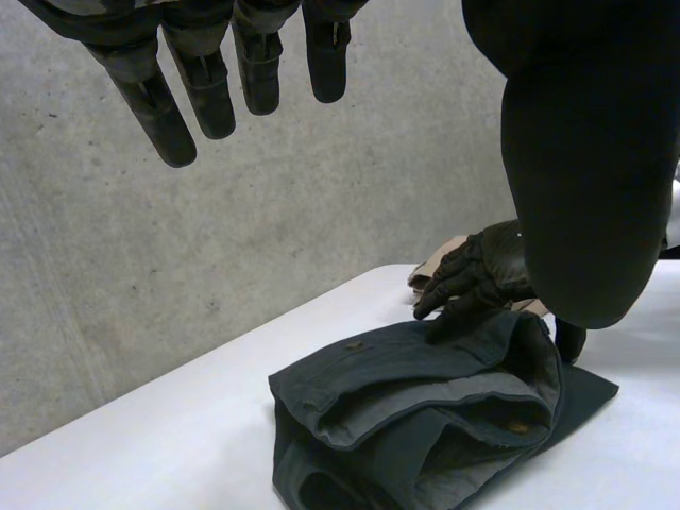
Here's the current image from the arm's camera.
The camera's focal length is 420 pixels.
Of pixel (x=451, y=461) and pixel (x=60, y=188), which sits deeper in the scene?
Answer:
pixel (x=60, y=188)
Depth of pixel (x=503, y=266) from the viewer, in cm? Round it.
Answer:
37
Please tell me the depth of pixel (x=88, y=227) as seen from the camera. (Unit: cm) Round it.
Answer:
62
Tell me the distance from the viewpoint to pixel (x=613, y=462). (Unit: cm) Round it.
Answer:
29
Going by depth from the camera, is pixel (x=100, y=267) the nearer one relative to pixel (x=463, y=224)? Return a boolean.
Answer:
true
how far away is pixel (x=613, y=462) from pixel (x=100, y=267)
(Unit: cm) Round it.
Answer:
67
Length of the straight line joining pixel (x=60, y=188) and pixel (x=451, y=461), in cm? Round it.
Answer:
62
